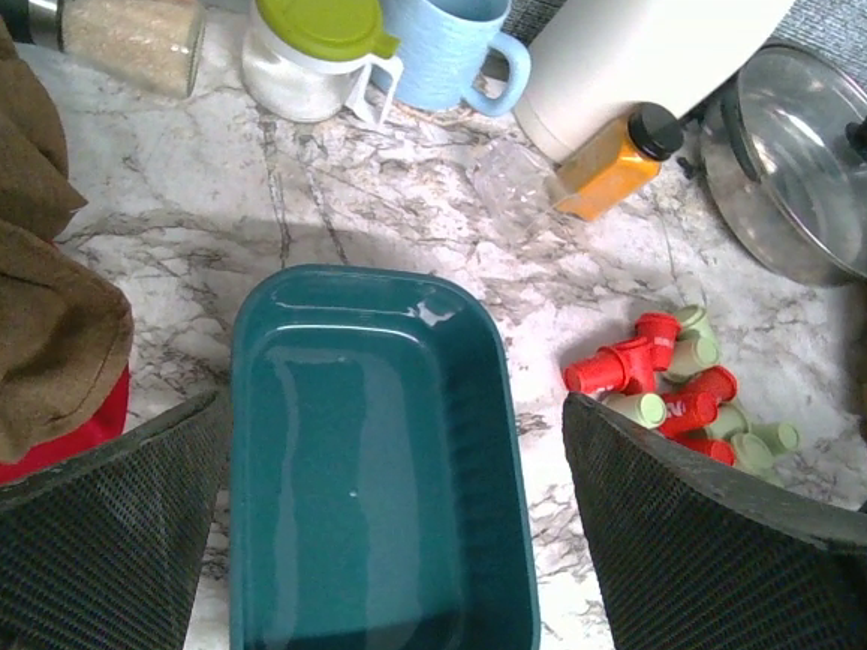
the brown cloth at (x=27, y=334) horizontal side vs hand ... Left
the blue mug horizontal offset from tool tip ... 38 mm to the right
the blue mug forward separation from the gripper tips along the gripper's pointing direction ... 340 mm
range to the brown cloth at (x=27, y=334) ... 262 mm
